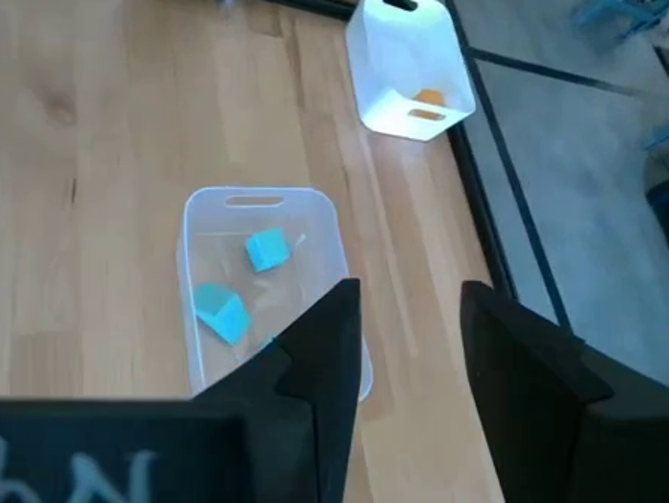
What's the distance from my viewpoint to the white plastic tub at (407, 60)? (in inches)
28.7 in.
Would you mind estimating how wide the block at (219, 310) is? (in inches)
1.4 in.
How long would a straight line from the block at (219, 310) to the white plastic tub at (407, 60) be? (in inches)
19.1 in.
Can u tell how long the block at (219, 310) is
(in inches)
2.4 in.
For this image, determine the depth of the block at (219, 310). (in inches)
16.8 in.
